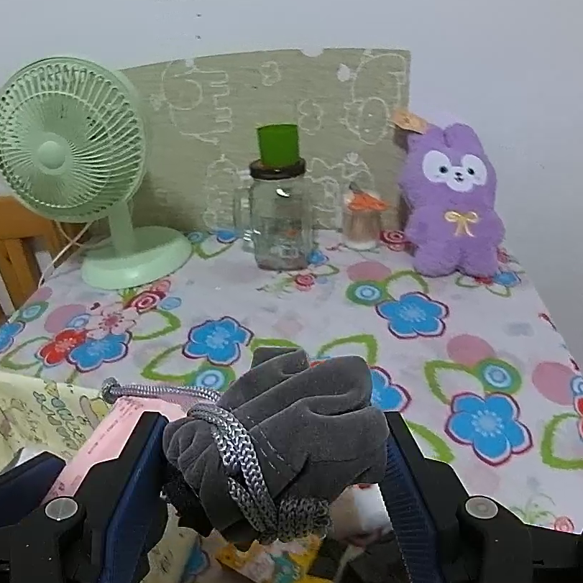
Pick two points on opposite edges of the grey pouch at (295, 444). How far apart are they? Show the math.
True size ≈ 5.4 cm
Endpoints: (163, 453), (387, 438)
Apparent size = √((387 - 163)² + (453 - 438)²) = 225 px
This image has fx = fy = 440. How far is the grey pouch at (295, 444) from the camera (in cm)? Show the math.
Distance = focal length · true size / apparent size = 440 · 5.4 / 225 = 10.6 cm
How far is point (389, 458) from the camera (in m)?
0.101
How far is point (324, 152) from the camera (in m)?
0.642
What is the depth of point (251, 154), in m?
0.660
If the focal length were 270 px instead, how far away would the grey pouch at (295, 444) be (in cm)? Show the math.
Distance = focal length · true size / apparent size = 270 · 5.4 / 225 = 6.5 cm
